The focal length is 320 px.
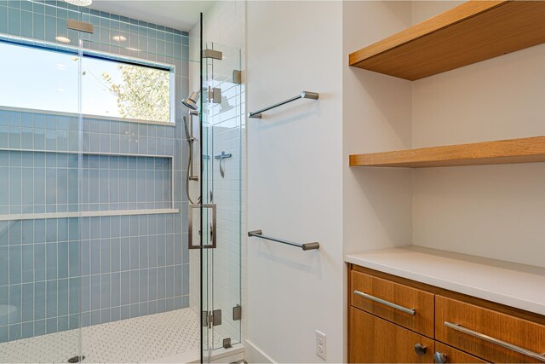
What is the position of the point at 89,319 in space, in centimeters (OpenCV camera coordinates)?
(-131, 99, 228)

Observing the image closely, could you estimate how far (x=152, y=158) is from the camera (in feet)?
7.97

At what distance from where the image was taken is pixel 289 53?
5.49 feet

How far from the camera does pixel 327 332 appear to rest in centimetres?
140

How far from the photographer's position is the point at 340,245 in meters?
1.34

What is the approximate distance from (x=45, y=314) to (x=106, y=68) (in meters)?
1.60

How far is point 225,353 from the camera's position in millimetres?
1992

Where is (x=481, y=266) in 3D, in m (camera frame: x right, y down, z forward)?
(0.72, 0.29, 1.09)

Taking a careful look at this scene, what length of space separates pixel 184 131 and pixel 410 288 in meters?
1.88

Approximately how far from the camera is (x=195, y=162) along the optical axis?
236 centimetres

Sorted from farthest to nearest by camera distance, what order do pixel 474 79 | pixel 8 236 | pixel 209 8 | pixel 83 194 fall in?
pixel 209 8 > pixel 83 194 > pixel 8 236 > pixel 474 79

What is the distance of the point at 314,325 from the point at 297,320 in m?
0.14

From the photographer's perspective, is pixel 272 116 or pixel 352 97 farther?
pixel 272 116

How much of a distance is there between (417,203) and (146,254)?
6.53 feet

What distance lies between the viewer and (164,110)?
7.75 ft

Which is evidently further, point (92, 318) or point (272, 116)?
point (92, 318)

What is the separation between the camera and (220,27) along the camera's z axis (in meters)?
2.54

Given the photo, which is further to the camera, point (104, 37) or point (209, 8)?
point (209, 8)

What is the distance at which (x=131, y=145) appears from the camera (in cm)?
239

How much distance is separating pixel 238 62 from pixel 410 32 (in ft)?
4.21

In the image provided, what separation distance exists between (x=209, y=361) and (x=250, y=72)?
71.6 inches

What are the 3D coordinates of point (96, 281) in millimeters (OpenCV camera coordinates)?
(-1293, 733, 2328)

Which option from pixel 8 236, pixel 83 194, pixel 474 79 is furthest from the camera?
pixel 83 194
